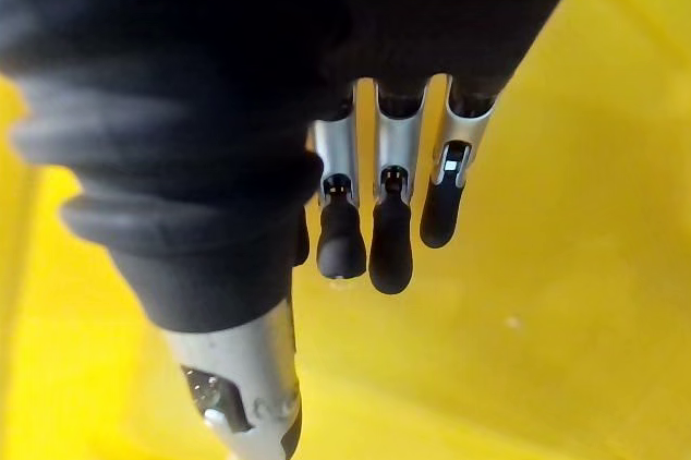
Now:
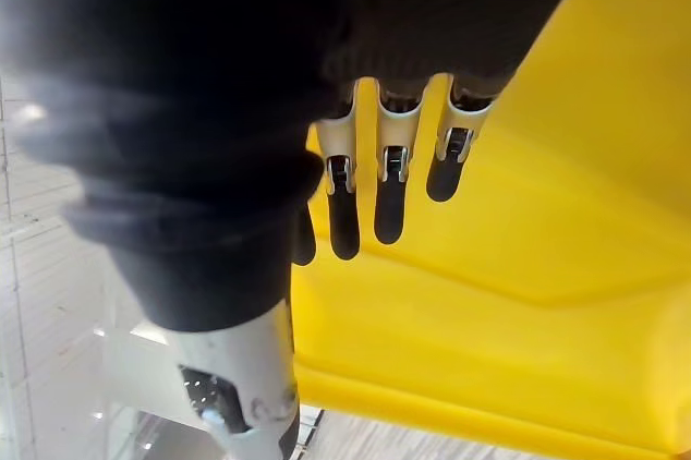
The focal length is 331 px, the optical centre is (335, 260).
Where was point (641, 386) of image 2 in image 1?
out of view
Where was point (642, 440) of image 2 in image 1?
out of view
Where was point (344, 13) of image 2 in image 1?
on the gripper
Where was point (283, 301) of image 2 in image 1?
on the gripper
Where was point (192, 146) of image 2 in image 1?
on the gripper
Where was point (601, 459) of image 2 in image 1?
out of view
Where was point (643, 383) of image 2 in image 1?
out of view
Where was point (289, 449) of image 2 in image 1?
on the gripper
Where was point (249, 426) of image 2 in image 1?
on the gripper
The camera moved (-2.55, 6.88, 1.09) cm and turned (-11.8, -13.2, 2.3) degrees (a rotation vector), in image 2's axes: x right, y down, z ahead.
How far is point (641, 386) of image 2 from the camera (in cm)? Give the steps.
Same point in image 1: out of view, so can't triangulate
Estimated depth ≈ 21.0 cm
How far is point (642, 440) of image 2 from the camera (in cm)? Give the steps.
Same point in image 1: out of view, so can't triangulate
Estimated depth ≈ 21.6 cm
